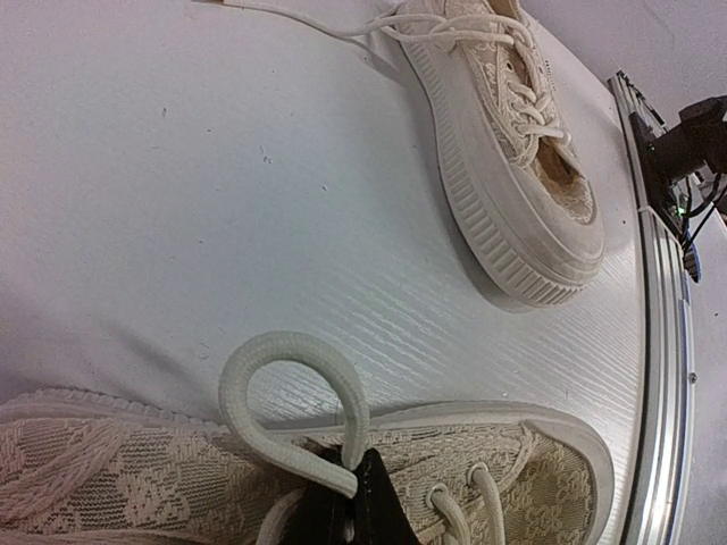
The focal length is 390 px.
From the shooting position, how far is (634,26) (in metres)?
0.394

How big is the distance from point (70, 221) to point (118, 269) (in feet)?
0.097

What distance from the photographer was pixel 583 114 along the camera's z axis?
360 mm

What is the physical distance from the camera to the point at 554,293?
176 millimetres

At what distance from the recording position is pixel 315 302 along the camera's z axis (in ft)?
0.510

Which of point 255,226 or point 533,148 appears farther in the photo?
point 533,148

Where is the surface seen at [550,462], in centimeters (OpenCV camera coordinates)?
(7.4, 7.4, 12.0)

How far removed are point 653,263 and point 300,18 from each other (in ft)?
1.235

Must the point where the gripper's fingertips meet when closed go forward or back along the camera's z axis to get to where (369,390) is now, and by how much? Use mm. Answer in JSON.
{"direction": "forward", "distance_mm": 58}

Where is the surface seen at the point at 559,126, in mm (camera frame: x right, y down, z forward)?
(121, -81, 195)

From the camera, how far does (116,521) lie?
6.6cm

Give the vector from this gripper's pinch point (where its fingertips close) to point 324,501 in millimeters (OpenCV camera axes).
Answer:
(-6, -5, -26)

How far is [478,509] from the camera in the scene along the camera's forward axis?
0.337 feet

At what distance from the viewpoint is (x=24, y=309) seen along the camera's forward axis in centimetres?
10.5

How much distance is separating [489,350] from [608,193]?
9.77 inches

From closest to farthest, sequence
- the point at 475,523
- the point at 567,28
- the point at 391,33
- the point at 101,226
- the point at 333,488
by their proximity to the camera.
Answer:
1. the point at 333,488
2. the point at 475,523
3. the point at 101,226
4. the point at 391,33
5. the point at 567,28

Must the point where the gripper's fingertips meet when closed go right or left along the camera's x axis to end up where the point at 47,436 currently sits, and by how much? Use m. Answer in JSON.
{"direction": "left", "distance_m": 0.076}

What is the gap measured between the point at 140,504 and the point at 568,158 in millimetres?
247

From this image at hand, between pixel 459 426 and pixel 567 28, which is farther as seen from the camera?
pixel 567 28

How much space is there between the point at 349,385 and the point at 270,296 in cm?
7.9

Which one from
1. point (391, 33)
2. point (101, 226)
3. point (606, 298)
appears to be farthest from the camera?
point (606, 298)

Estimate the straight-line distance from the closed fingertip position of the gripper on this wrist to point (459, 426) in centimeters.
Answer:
3.4

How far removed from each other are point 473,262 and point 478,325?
0.112 ft

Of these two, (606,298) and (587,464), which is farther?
(606,298)

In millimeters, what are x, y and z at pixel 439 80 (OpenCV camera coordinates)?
(54, -116, 219)

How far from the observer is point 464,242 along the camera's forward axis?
0.663ft

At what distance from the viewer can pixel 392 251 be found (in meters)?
0.180
